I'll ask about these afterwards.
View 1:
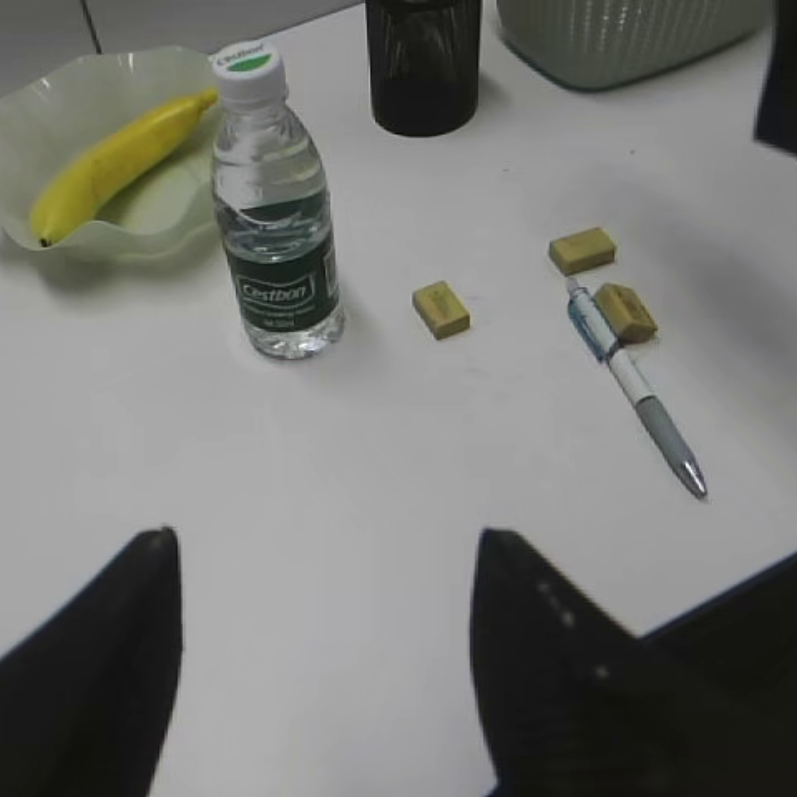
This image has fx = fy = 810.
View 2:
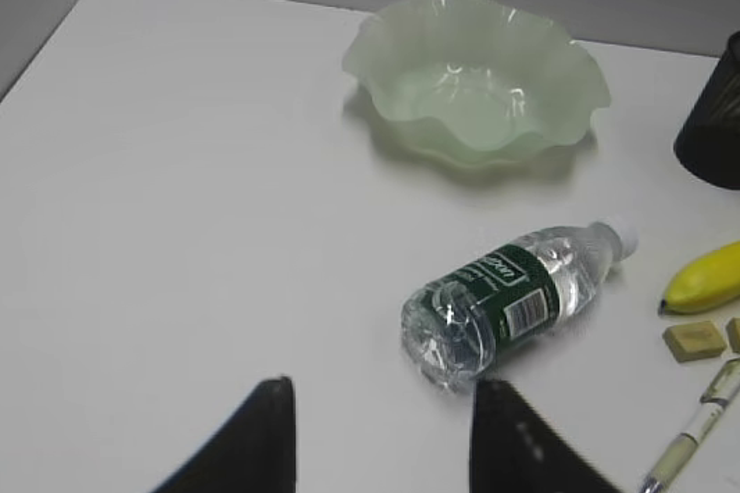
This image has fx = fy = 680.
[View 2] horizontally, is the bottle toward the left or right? Right.
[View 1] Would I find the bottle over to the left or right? Left.
